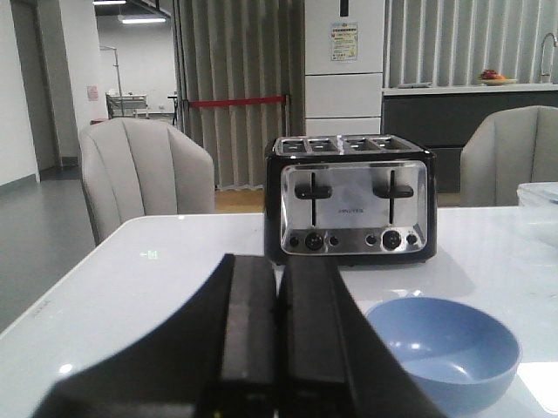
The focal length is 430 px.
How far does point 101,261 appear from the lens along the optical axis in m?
0.710

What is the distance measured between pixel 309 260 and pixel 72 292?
23.27 inches

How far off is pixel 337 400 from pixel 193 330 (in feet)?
0.093

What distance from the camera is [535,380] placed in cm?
40.7

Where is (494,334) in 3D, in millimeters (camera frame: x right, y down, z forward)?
(200, 135, 402)

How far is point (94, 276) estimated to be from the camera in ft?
2.142

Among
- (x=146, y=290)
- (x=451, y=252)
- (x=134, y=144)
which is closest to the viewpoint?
(x=146, y=290)

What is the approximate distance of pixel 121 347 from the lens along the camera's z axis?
1.543ft

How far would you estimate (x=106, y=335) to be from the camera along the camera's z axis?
49.4cm

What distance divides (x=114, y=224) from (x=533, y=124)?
163.2 centimetres

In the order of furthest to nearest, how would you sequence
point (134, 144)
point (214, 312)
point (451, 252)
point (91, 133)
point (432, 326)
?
point (134, 144)
point (91, 133)
point (451, 252)
point (432, 326)
point (214, 312)

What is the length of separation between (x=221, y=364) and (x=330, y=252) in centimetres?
57.4

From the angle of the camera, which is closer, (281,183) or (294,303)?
(294,303)

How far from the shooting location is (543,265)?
25.79 inches

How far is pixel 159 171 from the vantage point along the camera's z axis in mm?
1585

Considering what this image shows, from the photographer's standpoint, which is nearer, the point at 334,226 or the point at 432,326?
the point at 432,326

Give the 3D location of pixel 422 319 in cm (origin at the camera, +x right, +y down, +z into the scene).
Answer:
(14.8, 13.4, 44.6)

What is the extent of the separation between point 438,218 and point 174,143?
1.047 metres

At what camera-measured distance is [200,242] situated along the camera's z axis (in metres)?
0.783

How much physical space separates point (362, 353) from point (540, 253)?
74.4 centimetres

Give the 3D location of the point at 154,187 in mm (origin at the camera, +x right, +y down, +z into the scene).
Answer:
(-461, -7, 1578)

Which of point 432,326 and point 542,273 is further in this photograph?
point 542,273

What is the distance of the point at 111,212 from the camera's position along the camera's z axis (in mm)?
1422
